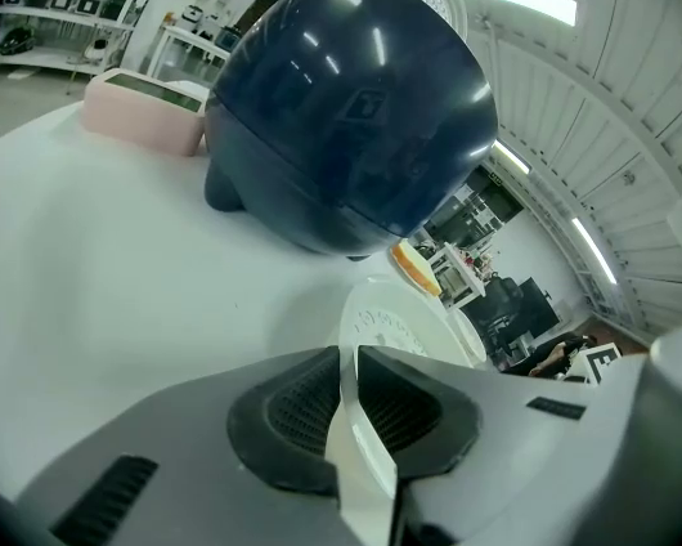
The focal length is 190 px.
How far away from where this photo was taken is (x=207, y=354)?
94mm

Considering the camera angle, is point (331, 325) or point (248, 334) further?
point (331, 325)

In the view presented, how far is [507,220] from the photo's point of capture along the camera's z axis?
137.26 inches

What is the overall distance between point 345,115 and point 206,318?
143 mm

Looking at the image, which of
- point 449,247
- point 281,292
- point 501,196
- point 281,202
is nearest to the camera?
point 281,202

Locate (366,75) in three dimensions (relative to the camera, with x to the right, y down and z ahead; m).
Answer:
(0.013, -0.103, 0.072)

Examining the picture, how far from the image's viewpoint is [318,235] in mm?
154

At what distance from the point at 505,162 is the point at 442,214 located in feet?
6.340

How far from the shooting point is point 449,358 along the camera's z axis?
20.3 cm

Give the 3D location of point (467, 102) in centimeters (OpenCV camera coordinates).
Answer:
(8.1, -10.7, 8.2)

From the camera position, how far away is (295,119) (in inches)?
3.44

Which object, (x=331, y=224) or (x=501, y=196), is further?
(x=501, y=196)

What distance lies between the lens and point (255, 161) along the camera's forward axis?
10.7cm

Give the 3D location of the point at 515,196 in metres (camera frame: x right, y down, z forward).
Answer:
(3.931, -1.635, 3.250)

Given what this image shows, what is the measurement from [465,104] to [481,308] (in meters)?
2.553

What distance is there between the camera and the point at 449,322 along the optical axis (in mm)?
277

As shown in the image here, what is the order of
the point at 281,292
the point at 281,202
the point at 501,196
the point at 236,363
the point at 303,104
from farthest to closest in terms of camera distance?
the point at 501,196 → the point at 281,292 → the point at 281,202 → the point at 236,363 → the point at 303,104

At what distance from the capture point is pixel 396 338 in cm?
18.8

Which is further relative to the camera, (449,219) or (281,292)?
(449,219)

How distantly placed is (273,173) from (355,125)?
5.8 centimetres

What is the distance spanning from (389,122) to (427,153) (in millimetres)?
35

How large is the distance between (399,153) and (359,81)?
0.161 feet

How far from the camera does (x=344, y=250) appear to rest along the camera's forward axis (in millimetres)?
179
